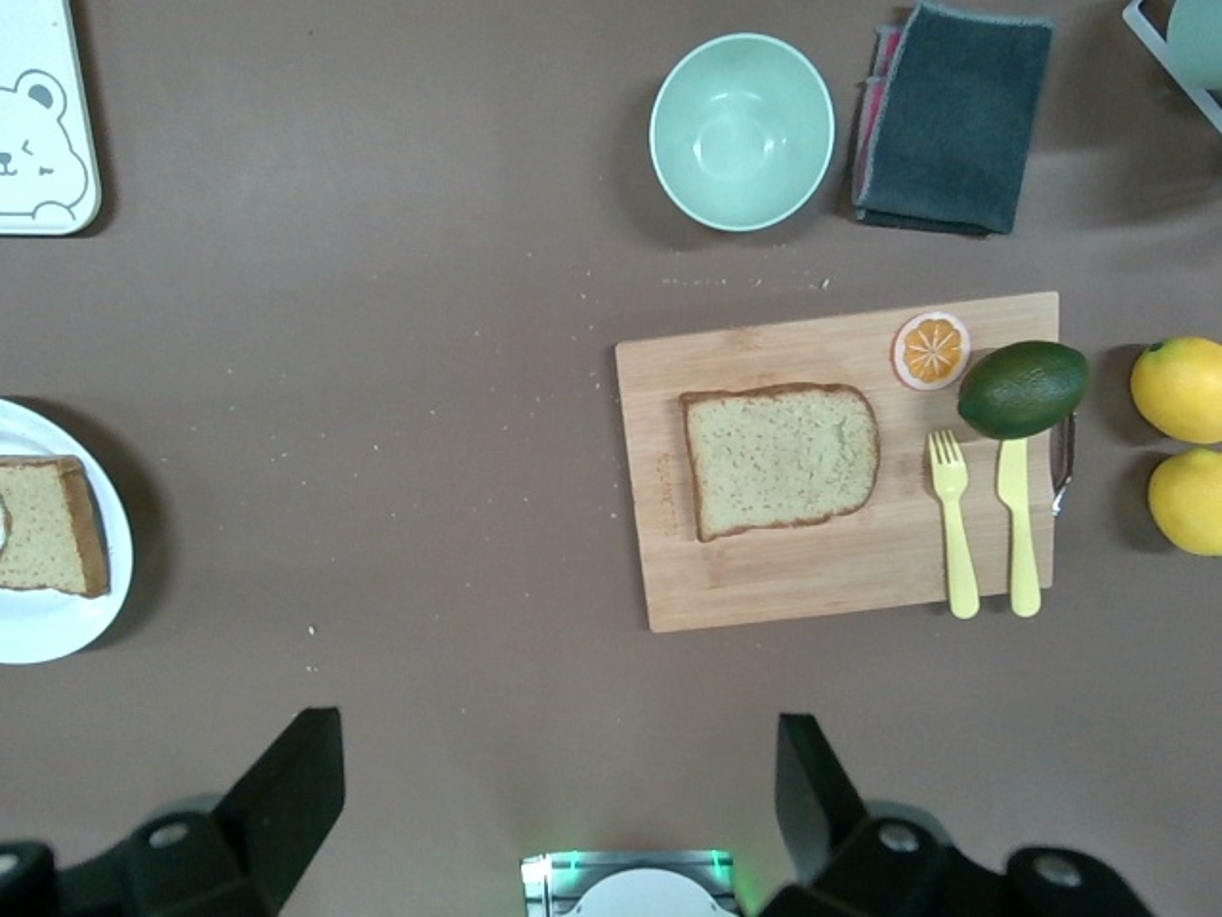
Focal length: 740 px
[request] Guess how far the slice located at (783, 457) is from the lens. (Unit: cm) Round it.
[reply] 55
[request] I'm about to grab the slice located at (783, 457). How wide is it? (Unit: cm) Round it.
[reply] 14
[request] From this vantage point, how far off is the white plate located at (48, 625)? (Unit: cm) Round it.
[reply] 60
